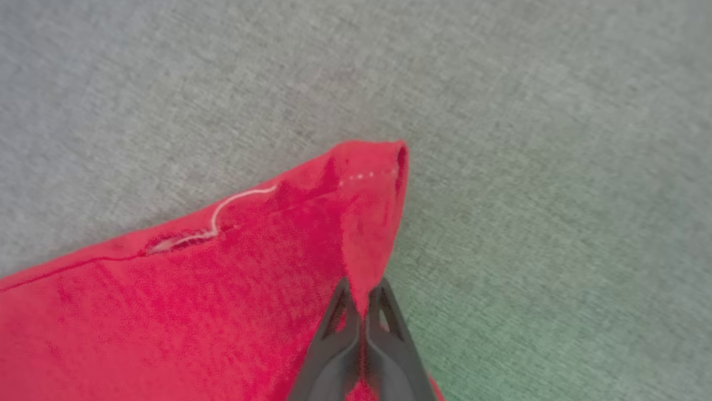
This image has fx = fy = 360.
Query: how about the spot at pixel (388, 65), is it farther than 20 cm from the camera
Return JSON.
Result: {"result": false}
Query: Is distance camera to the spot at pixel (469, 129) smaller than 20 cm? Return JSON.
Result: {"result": true}
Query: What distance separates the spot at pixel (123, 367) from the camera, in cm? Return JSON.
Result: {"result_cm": 10.8}
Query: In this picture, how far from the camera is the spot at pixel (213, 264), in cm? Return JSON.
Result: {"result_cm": 11.0}
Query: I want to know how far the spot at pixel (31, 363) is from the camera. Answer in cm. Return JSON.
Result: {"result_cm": 10.8}
